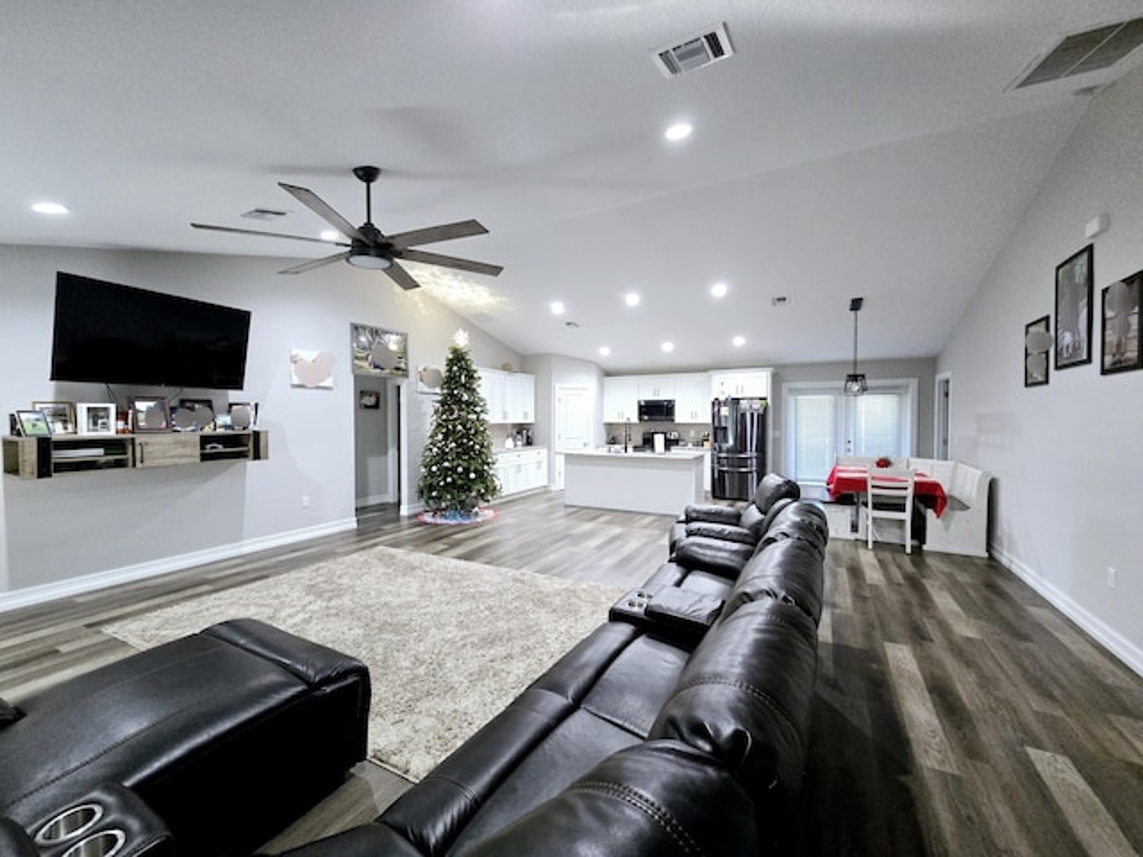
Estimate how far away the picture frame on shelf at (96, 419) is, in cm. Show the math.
Opposite edges: (76, 419), (116, 419)
Actual span: about 32.5 cm
Span in pixels = 116 - 76 = 40 px
Focal length: about 490 px
Depth = focal length * actual span / span in pixels = 490 * 32.5 / 40 = 398.1 cm
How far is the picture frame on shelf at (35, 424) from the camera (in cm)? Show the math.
Opposite edges: (16, 424), (50, 424)
Actual span: about 24.5 cm
Span in pixels = 50 - 16 = 34 px
Depth = focal length * actual span / span in pixels = 490 * 24.5 / 34 = 353.1 cm
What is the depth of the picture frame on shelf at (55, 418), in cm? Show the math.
Opposite edges: (32, 407), (75, 407)
Actual span: about 33.3 cm
Span in pixels = 75 - 32 = 43 px
Depth = focal length * actual span / span in pixels = 490 * 33.3 / 43 = 379.5 cm
